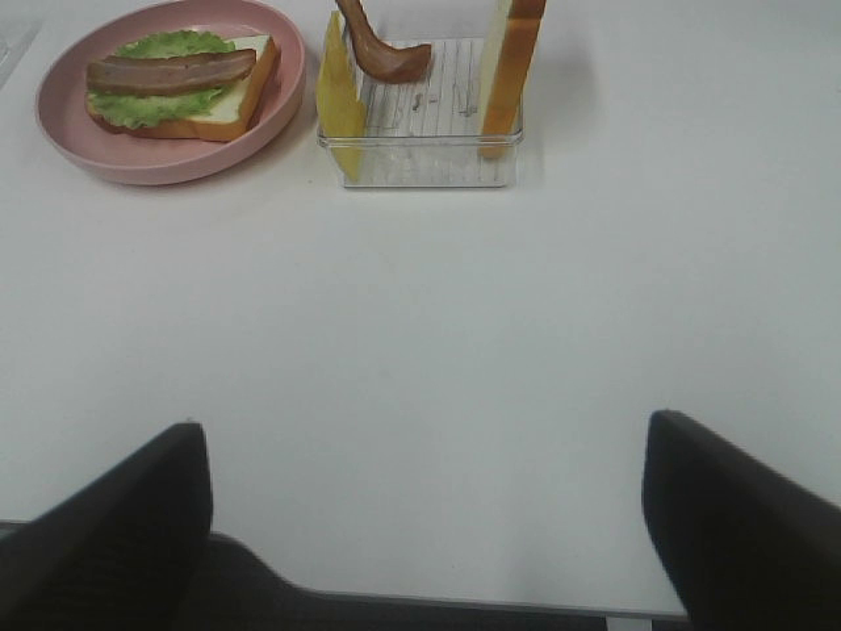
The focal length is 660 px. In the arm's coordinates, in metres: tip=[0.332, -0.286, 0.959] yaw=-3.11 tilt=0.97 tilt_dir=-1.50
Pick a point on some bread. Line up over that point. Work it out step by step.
Bread: pixel (226, 121)
Spot straight below the gripper: below the image
Gap right in the image ≈ -0.141 m
Gap up in the image ≈ 0.324 m
Image right, in the arm's axes = (cos(yaw), sin(yaw)) = (cos(-3.11), sin(-3.11)) = (-1.000, -0.032)
Image up, in the arm's axes = (-sin(yaw), cos(yaw)) = (0.032, -1.000)
Move = gap right × image right + gap up × image up = -0.141 × (-1.000, -0.032) + 0.324 × (0.032, -1.000) = (0.151, -0.319) m
Goal = tip + move = (0.332, -0.286) + (0.151, -0.319) = (0.483, -0.605) m
Length of the move = √(0.151² + (-0.319)²) = 0.353 m
Lined up before moving (within 0.02 m)? 0.353 ≥ 0.02, so no
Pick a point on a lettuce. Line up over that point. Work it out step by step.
Lettuce: pixel (124, 111)
Spot straight below the gripper: below the image
Gap right in the image ≈ -0.218 m
Gap up in the image ≈ 0.339 m
Image right, in the arm's axes = (cos(yaw), sin(yaw)) = (cos(-3.11), sin(-3.11)) = (-1.000, -0.032)
Image up, in the arm's axes = (-sin(yaw), cos(yaw)) = (0.032, -1.000)
Move = gap right × image right + gap up × image up = -0.218 × (-1.000, -0.032) + 0.339 × (0.032, -1.000) = (0.229, -0.332) m
Goal = tip + move = (0.332, -0.286) + (0.229, -0.332) = (0.561, -0.618) m
Length of the move = √(0.229² + (-0.332)²) = 0.403 m
Lined up before moving (within 0.02 m)? 0.403 ≥ 0.02, so no
